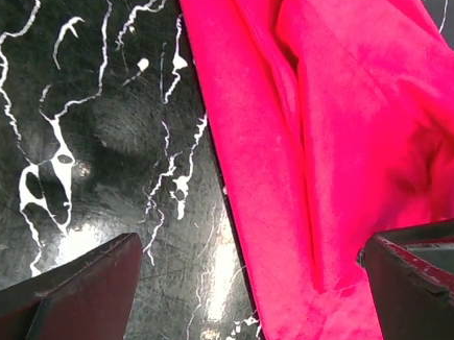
the crimson cloth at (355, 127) left/right from fingers:
2.7 in to the right
the crimson cloth z distance from camera:
11.2 in
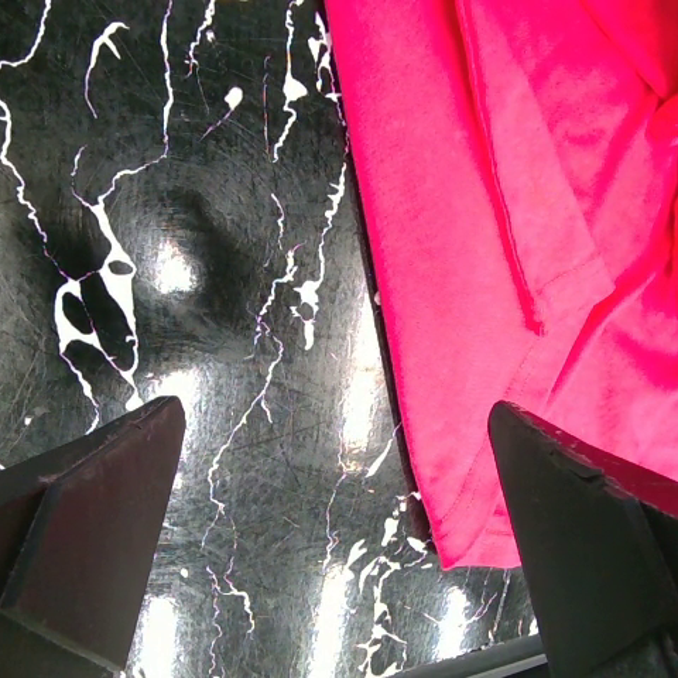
the crimson cloth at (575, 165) left/right from fingers:
4.1 in to the right
the crimson cloth z distance from camera:
9.5 in
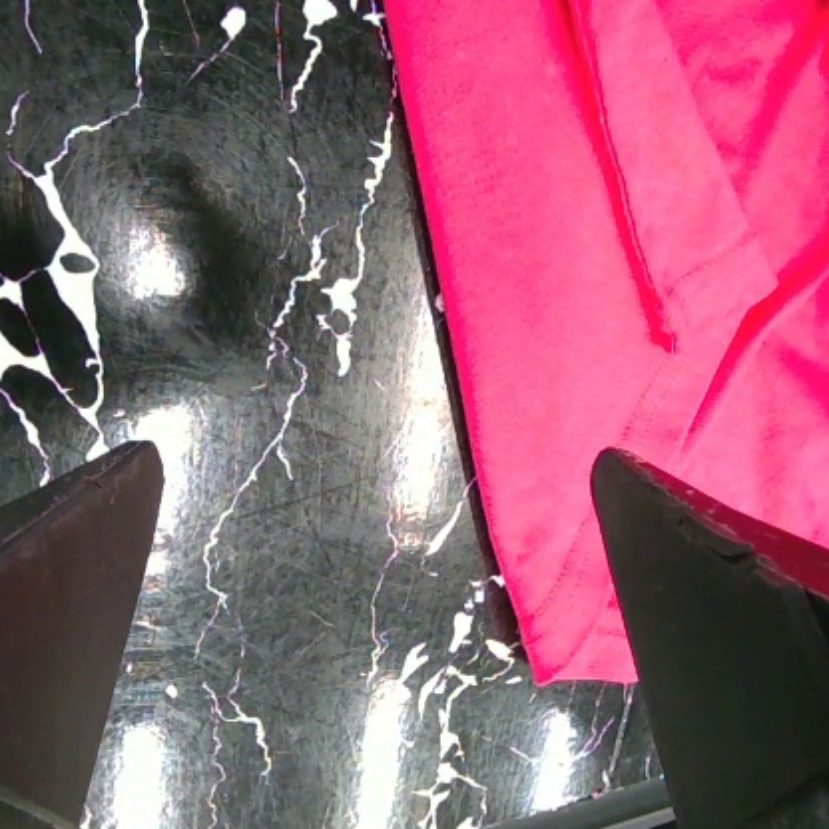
the crimson cloth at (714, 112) left/right from fingers:
4.0 in to the right
the crimson cloth z distance from camera:
9.5 in
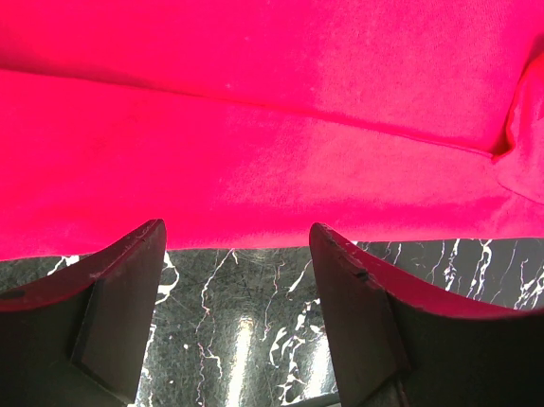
the red cloth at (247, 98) left/right from fingers:
0.2 in to the right
the red cloth z distance from camera:
8.3 in
